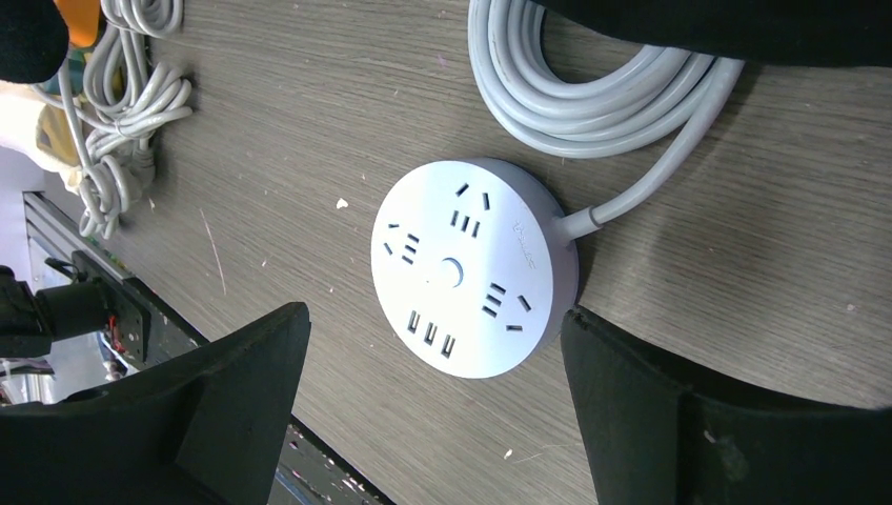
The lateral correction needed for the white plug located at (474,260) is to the right.
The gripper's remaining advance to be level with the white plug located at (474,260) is 5.3 cm.
